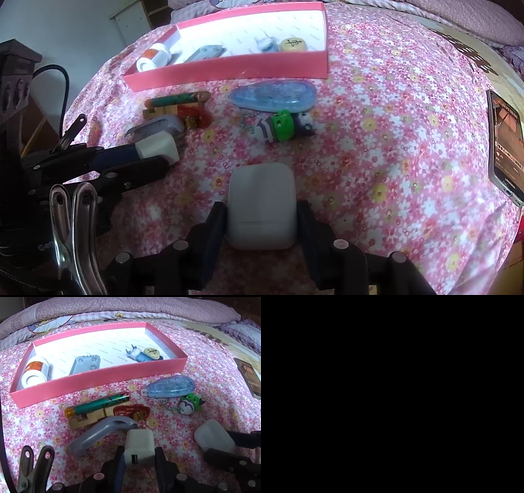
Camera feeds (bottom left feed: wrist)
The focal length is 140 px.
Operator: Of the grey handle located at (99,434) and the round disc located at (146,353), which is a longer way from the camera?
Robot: the round disc
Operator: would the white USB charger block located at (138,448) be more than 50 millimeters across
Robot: no
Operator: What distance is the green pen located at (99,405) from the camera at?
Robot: 150 millimeters
